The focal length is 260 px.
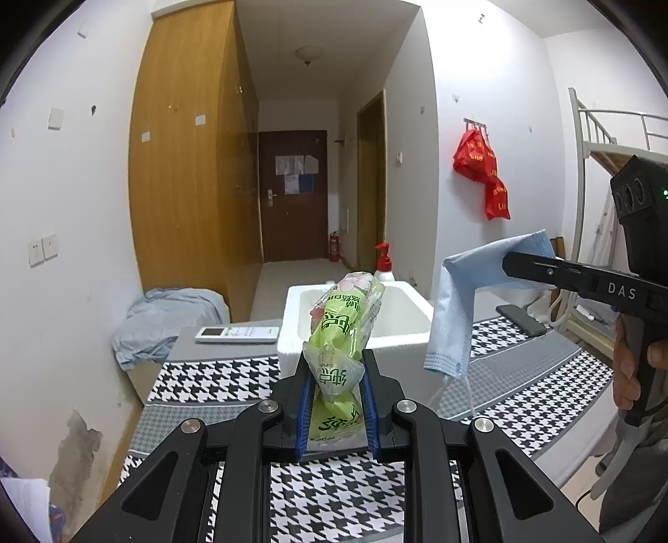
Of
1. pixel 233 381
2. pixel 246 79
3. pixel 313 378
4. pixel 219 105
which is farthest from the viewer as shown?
pixel 246 79

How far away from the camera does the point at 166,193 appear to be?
1.14m

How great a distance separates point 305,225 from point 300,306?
370.8 cm

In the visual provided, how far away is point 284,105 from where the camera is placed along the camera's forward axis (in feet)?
10.15

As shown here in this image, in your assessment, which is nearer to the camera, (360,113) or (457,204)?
(457,204)

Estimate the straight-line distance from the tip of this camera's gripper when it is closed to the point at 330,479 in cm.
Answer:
21.5

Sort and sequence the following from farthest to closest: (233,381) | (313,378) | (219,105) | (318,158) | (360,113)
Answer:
(318,158) > (360,113) > (219,105) > (233,381) > (313,378)

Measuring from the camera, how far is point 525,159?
1384 mm

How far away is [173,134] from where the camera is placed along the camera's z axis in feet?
3.35

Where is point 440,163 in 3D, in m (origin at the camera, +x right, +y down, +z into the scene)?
(0.617, -0.754, 1.297)

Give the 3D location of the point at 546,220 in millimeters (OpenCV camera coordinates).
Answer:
(1826, -609, 1619)

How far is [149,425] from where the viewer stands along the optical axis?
279mm

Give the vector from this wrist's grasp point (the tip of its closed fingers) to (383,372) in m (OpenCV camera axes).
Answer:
(0.045, 0.043, 0.104)

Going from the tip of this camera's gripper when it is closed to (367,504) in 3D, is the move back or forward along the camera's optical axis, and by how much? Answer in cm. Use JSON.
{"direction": "forward", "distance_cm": 7.6}

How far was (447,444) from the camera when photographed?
6.5cm

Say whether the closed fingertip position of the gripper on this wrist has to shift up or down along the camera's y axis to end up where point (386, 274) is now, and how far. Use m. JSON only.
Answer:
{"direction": "up", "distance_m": 0.066}

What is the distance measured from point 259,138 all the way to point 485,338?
3895mm

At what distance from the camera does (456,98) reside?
1150mm

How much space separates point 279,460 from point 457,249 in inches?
66.51

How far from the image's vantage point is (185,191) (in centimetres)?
116.5

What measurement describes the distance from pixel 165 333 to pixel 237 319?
2.228ft

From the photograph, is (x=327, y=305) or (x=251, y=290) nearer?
(x=327, y=305)

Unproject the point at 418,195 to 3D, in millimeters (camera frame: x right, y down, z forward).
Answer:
(556, -646, 1593)

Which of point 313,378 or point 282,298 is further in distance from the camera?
point 282,298

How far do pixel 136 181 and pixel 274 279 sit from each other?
2222mm

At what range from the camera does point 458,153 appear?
4.034ft

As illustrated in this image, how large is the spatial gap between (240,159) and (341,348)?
7.505 ft
